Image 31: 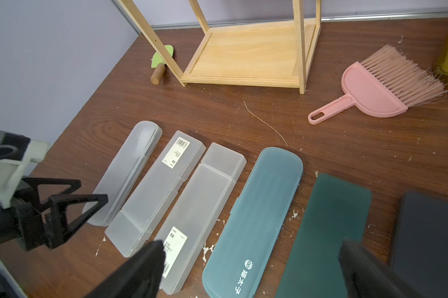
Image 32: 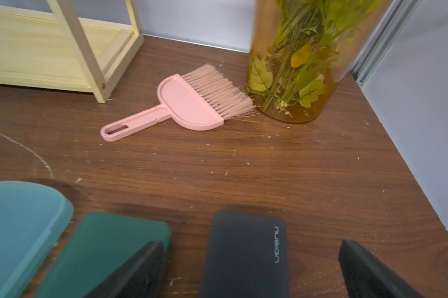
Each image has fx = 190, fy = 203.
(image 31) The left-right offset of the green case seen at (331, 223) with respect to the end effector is 110 mm right.
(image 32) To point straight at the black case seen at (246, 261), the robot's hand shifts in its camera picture down.
